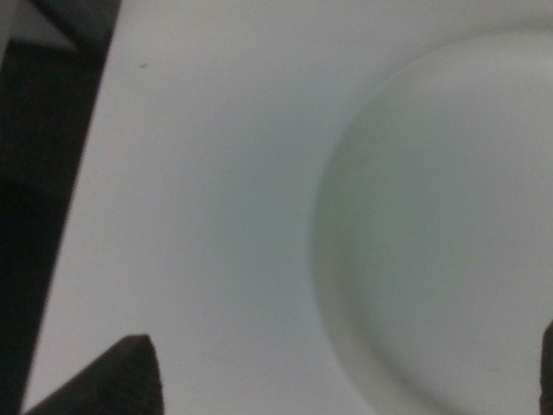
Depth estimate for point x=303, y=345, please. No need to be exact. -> About 27 cm
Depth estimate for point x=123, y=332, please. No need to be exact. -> About 28 cm
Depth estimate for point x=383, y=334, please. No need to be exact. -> About 26 cm
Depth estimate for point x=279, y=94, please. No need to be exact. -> About 29 cm
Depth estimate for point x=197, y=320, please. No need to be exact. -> About 28 cm
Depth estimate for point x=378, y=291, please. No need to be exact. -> About 26 cm
